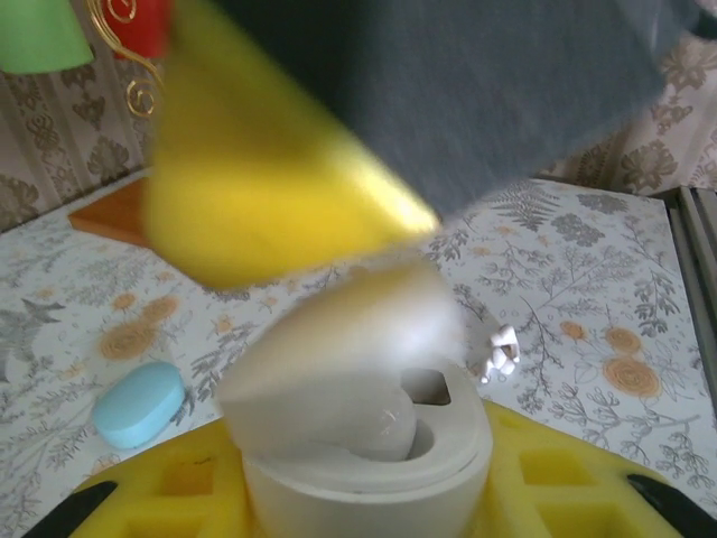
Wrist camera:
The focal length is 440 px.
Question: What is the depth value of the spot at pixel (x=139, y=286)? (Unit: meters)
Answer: 0.420 m

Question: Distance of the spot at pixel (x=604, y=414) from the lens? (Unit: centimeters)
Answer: 30.1 cm

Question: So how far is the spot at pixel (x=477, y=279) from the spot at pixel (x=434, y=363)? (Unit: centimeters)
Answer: 35.5 cm

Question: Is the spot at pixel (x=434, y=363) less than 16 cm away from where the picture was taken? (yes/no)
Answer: Yes

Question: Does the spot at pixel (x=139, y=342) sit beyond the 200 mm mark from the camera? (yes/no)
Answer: Yes

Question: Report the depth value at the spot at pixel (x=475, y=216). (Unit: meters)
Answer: 0.530 m

